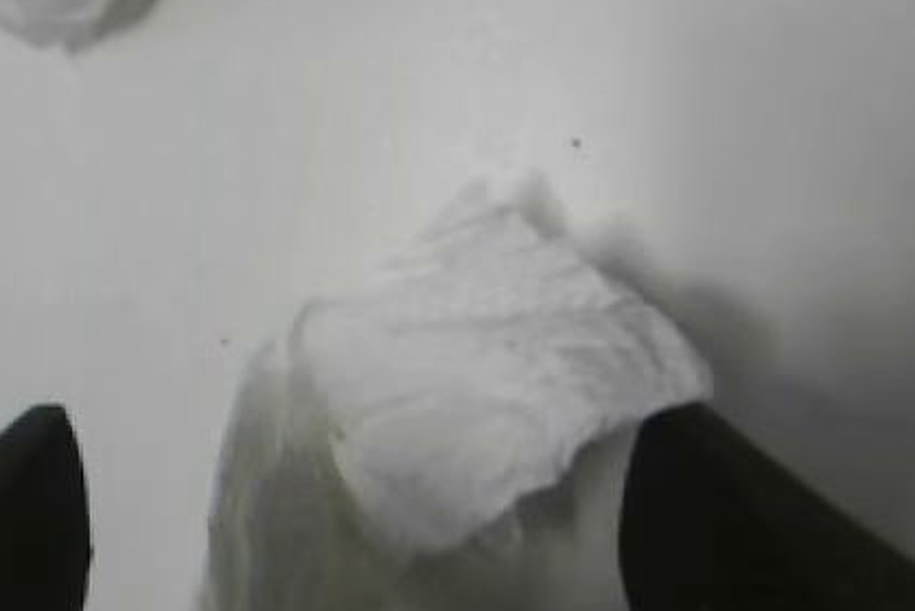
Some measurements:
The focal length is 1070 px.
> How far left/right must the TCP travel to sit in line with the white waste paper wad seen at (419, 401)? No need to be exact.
Right: 1 cm
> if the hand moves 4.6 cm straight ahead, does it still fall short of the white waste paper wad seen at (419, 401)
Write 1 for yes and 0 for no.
0
